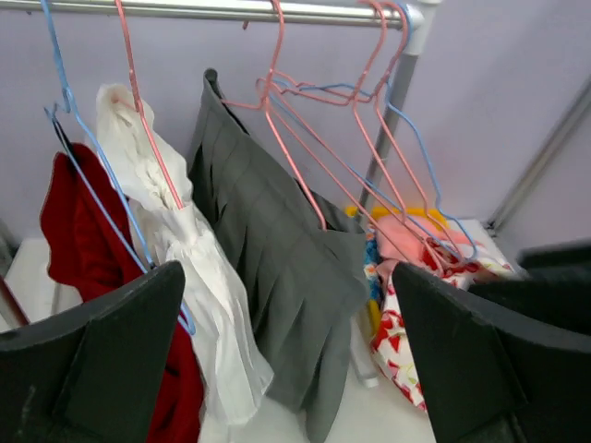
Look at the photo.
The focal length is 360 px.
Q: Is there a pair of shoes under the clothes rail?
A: No, there are no shoes to be seen there.
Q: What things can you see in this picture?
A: I can see a metal rail, thin pink and blue hangers, dark red, white and grey garments, a pile of colourful patterned fabric, and the dark gripper fingers.
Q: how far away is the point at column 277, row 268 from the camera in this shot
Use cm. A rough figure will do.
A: 43 centimetres
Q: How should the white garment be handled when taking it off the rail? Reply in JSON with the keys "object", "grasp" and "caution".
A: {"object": "white garment", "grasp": "hold its hanger near the hook and lift it clear of the rail", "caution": "move slowly so the soft fabric does not snag on the neighbouring hangers"}
